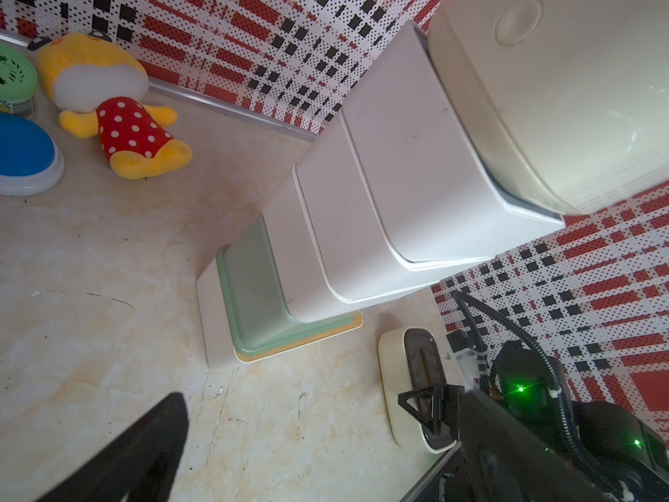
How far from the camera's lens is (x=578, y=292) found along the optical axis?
0.64 meters

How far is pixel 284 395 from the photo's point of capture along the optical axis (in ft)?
1.36

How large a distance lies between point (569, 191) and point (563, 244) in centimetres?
65.6

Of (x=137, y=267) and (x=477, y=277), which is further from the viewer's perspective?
(x=477, y=277)

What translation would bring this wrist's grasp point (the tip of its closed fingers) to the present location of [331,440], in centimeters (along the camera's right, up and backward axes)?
(-0.2, -22.5, -34.3)

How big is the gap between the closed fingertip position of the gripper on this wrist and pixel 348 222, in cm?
12.2

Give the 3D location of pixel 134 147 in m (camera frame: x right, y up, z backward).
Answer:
(-0.260, 0.125, -0.351)

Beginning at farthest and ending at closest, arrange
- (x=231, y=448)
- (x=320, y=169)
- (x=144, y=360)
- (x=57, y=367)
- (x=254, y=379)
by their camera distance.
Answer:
(x=254, y=379) → (x=231, y=448) → (x=144, y=360) → (x=57, y=367) → (x=320, y=169)

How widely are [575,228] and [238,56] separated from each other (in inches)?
30.69

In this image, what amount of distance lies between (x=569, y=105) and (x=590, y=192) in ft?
0.15

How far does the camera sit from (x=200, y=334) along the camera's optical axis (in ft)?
1.22

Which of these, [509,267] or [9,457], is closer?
[9,457]

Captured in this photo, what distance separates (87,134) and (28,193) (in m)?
0.09

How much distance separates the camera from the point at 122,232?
355 mm

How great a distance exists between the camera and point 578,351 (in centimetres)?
64.3

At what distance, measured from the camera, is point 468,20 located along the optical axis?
14.1 cm

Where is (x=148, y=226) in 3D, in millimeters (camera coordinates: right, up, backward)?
(-258, 32, -379)

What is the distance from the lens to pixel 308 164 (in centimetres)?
22.5

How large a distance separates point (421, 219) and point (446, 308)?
757 millimetres

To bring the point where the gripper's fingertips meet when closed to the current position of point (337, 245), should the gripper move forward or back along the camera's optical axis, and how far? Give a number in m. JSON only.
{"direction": "forward", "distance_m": 0.108}

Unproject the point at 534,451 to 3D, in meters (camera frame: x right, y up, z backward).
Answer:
(0.047, -0.045, -0.069)

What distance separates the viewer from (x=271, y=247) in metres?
0.26

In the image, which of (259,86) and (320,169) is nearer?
(320,169)

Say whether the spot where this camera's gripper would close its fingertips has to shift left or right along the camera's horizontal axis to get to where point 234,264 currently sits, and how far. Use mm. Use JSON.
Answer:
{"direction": "left", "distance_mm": 109}

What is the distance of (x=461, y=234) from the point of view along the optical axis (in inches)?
6.16

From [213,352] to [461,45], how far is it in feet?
1.20

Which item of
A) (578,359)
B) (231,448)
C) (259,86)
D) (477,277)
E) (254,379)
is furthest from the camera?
(477,277)
